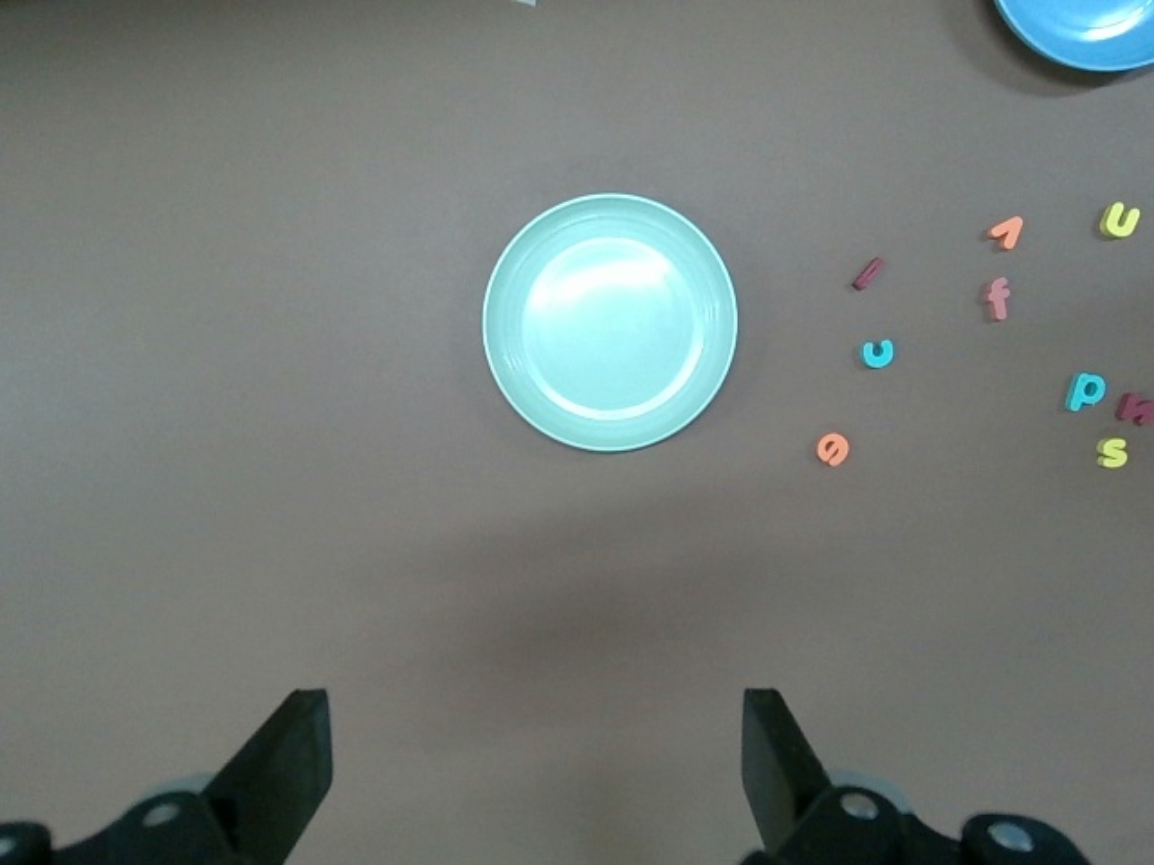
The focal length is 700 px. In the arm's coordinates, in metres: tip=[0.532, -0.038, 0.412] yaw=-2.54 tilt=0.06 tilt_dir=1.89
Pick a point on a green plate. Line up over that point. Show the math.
Green plate: at (610, 305)
Spot straight below the gripper: (578, 444)
Error right in the picture ≈ 0.027 m
Error up in the picture ≈ 0.109 m
Picture right, in the arm's axes = (cos(yaw), sin(yaw)) = (cos(-2.54), sin(-2.54)) = (-0.824, -0.566)
Picture up, in the arm's axes = (-sin(yaw), cos(yaw)) = (0.566, -0.824)
Move = error right · picture right + error up · picture up = 0.027 · (-0.824, -0.566) + 0.109 · (0.566, -0.824) = (0.039, -0.105) m
Target = tip + move = (0.532, -0.038) + (0.039, -0.105) = (0.571, -0.143) m
Distance to move = √(0.039² + (-0.105)²) = 0.112 m
Lined up before the move (within 0.02 m)? 0.112 ≥ 0.02, so no
